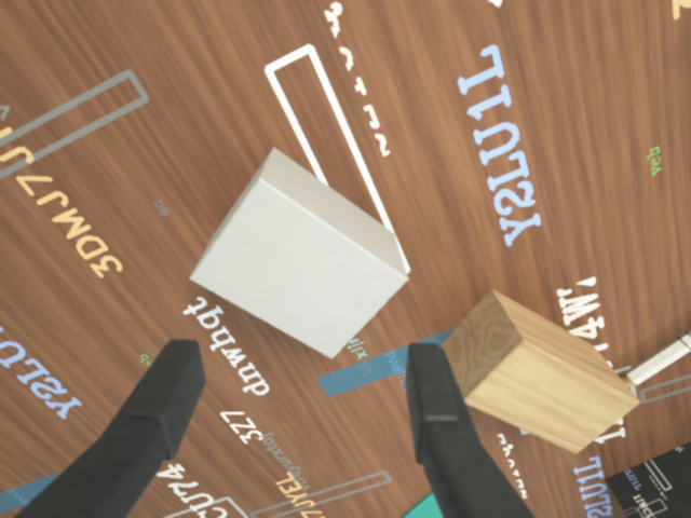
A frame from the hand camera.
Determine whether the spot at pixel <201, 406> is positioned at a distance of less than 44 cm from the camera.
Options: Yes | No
Yes
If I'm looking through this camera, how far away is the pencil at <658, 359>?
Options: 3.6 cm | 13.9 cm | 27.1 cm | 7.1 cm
27.1 cm
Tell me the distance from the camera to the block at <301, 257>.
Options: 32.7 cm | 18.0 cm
18.0 cm
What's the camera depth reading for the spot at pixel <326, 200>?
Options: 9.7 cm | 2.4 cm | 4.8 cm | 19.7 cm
19.7 cm
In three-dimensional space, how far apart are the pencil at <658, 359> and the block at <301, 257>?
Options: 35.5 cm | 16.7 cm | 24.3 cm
24.3 cm
